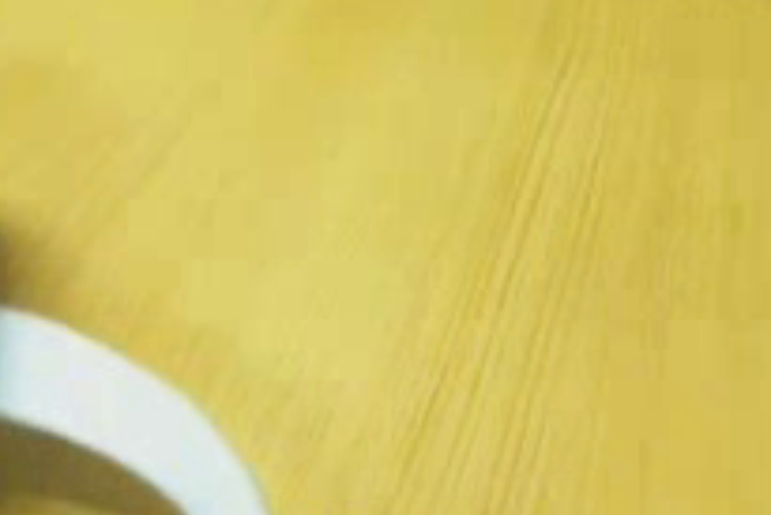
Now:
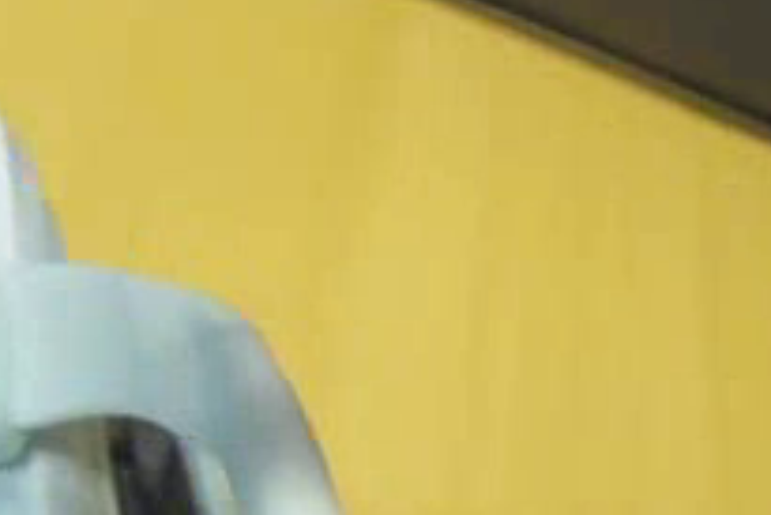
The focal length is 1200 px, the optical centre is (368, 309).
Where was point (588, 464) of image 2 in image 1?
[659, 341]
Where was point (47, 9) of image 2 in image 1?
out of view
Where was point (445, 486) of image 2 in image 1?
[427, 343]
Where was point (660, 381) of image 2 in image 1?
out of view
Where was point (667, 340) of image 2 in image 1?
out of view
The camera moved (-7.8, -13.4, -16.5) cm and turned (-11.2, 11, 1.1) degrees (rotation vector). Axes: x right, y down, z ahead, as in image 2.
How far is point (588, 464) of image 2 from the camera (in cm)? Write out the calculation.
Same point in image 1: (659, 341)
Lens distortion: too large to triangulate
Estimated depth ≈ 51.1 cm
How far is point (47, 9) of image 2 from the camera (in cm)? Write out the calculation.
Same point in image 1: out of view, so can't triangulate
Estimated depth ≈ 56.3 cm
